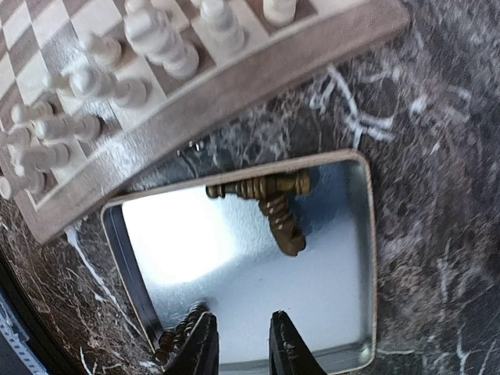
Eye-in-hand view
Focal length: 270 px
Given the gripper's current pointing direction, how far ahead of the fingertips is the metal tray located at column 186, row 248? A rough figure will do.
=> In the gripper's forward direction, the gap from the tips to the metal tray located at column 186, row 248 measures 7 cm.
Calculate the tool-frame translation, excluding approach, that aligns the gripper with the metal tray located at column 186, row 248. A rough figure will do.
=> To center the metal tray located at column 186, row 248 on the tool axis, the gripper moves 4 cm to the left and 2 cm down.
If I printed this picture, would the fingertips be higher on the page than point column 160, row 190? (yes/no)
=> No.
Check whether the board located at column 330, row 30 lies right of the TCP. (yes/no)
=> yes
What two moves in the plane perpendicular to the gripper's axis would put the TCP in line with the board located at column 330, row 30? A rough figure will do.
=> The sideways and vertical offset from the gripper's axis to the board located at column 330, row 30 is 4 cm to the right and 11 cm up.
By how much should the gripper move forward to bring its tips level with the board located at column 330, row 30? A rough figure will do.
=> Along where the gripper points, the separation between its tips and the board located at column 330, row 30 is 8 cm.
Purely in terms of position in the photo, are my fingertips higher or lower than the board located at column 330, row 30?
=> The fingertips are lower in the photo.
